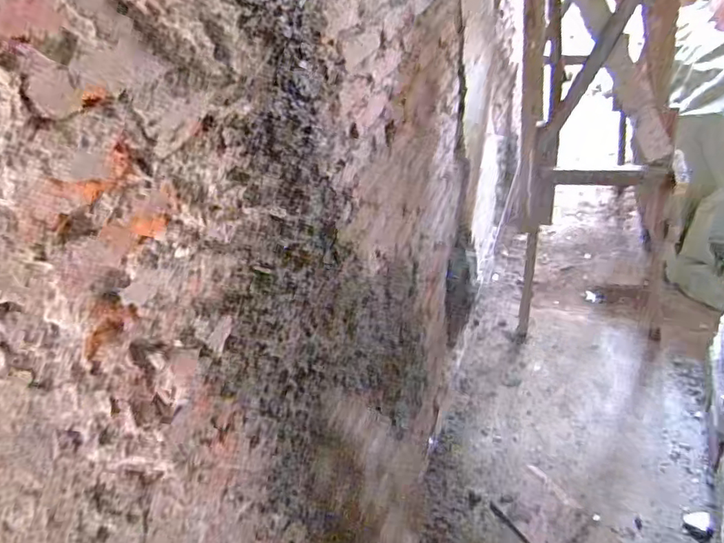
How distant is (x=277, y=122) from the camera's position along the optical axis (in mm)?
676

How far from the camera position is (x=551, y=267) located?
247.7 centimetres

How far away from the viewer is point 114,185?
0.482 meters

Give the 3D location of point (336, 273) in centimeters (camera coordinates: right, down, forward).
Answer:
(-3.9, 0.1, 93.4)

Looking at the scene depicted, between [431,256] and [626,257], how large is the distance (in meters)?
1.243

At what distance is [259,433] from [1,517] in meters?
0.369

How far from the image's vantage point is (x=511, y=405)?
1801mm

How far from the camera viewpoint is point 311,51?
73.1 cm

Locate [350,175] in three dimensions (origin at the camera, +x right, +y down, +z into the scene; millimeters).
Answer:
(-17, -166, 931)

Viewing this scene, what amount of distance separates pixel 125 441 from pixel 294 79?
451 mm

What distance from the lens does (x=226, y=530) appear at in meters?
0.744

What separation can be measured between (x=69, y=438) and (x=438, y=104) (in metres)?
1.147

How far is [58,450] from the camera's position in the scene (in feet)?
1.549

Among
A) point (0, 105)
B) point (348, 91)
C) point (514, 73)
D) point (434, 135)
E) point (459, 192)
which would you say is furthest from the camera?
point (514, 73)

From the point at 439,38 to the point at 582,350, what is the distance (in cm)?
124.6

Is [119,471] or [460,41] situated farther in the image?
[460,41]

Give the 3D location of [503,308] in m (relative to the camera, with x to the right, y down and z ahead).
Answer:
(0.586, 0.150, 2.191)

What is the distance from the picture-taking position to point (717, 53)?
6.612 ft

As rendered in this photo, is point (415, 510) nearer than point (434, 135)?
No

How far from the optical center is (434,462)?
5.500 ft

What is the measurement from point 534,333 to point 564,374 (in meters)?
0.232

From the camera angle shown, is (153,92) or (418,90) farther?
(418,90)

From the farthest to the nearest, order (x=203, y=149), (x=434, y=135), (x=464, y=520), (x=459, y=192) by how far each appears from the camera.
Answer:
(x=459, y=192), (x=464, y=520), (x=434, y=135), (x=203, y=149)
